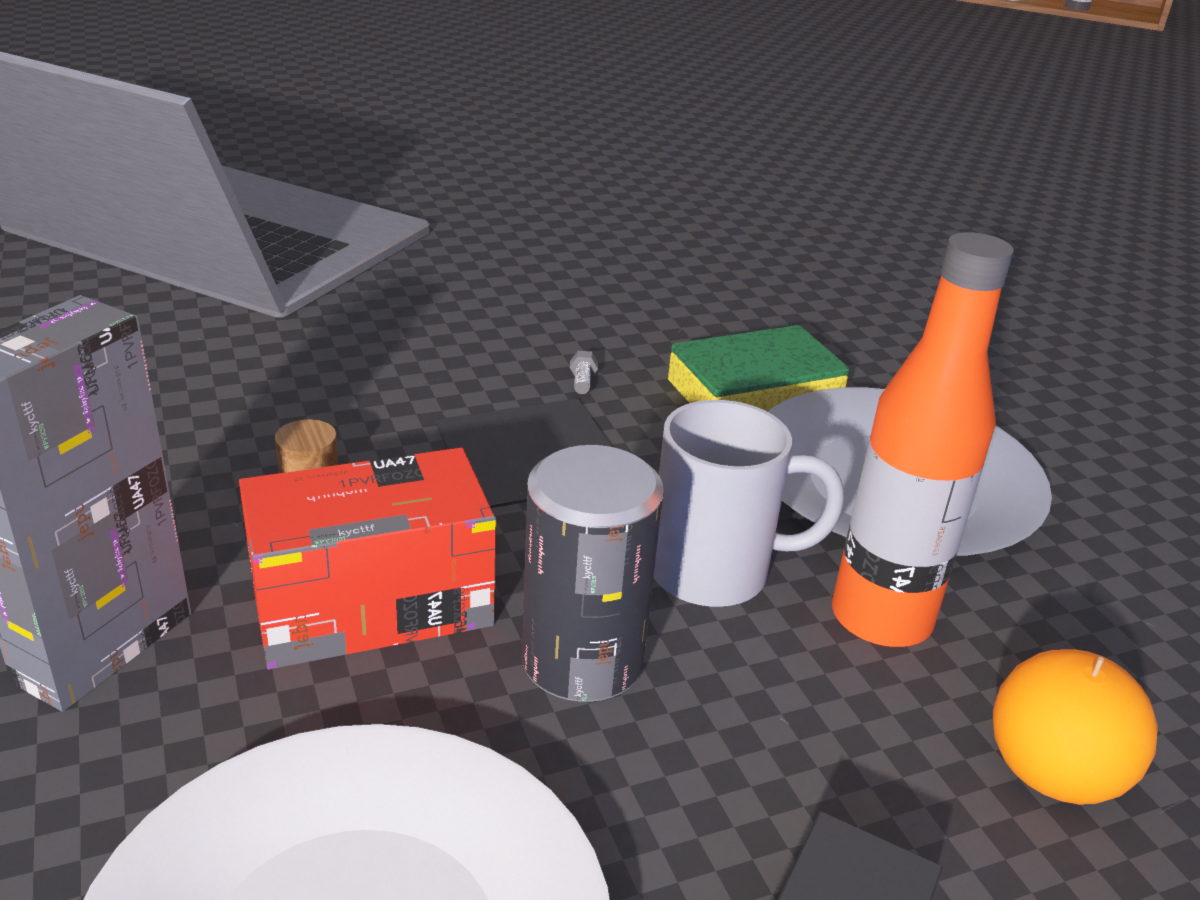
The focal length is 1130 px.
Determine the distance from the bolt at column 583, row 370 to the can at column 589, row 570. Give it in cm. Answer in JSON.
Answer:
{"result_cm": 33.5}
I want to know how far point column 110, row 402 is from the camera. Give it in cm. Answer in JSON.
Answer:
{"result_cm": 52.6}
How far does the camera sit from the tile at column 517, row 443? Give it in cm. Answer in JSON.
Answer:
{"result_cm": 78.5}
Calculate the distance from the laptop at column 171, row 195 to point column 264, row 598. Give it in cm. Answer in JSON.
Answer:
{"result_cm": 41.6}
Let me know whether the can at column 589, row 570 is farther from the camera than 100 centimeters. Answer in JSON.
Answer:
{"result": false}
